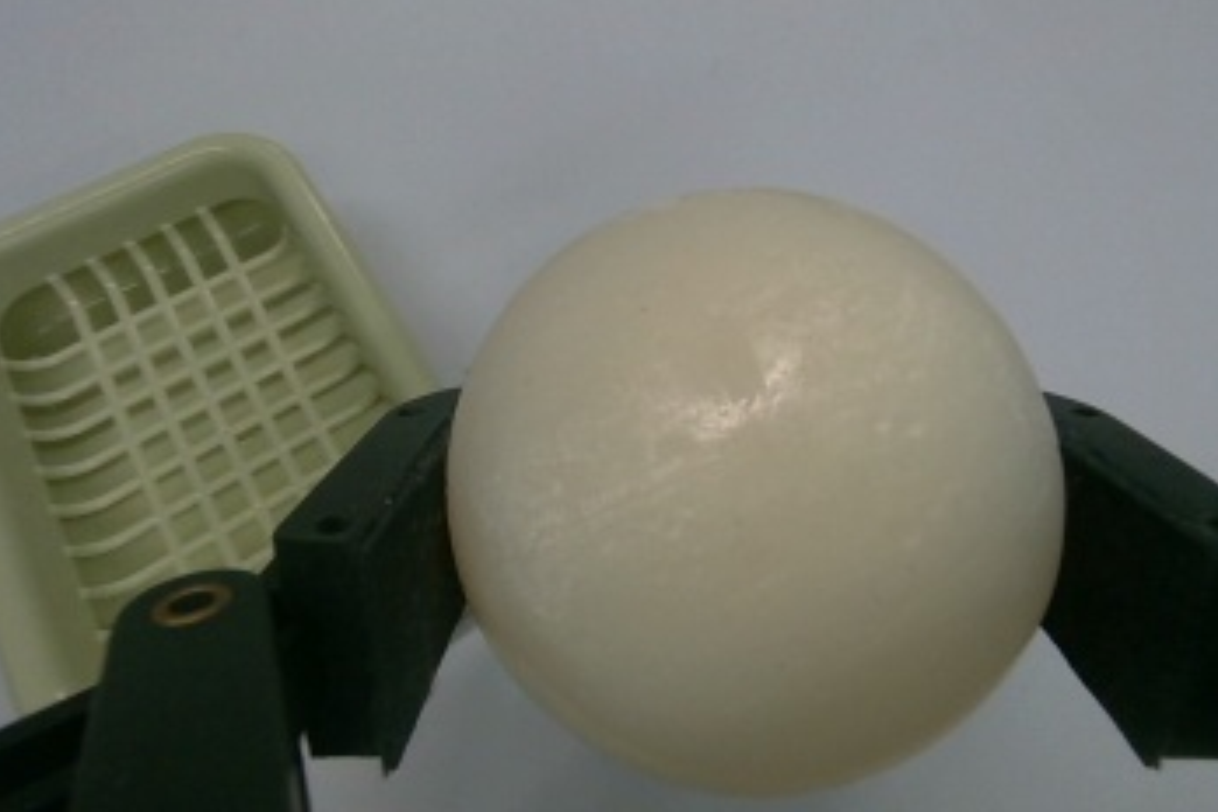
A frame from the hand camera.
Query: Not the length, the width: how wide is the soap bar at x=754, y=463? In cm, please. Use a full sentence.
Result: In reality, the soap bar at x=754, y=463 is 5.7 cm wide.
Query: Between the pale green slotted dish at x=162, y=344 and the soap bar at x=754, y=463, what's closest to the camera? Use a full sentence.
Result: From the camera's viewpoint, the closer of the pale green slotted dish at x=162, y=344 and the soap bar at x=754, y=463 is the soap bar.
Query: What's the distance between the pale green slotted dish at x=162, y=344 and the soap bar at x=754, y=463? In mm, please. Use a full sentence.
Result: Taking depth into account, the pale green slotted dish at x=162, y=344 and the soap bar at x=754, y=463 are 163 mm apart.
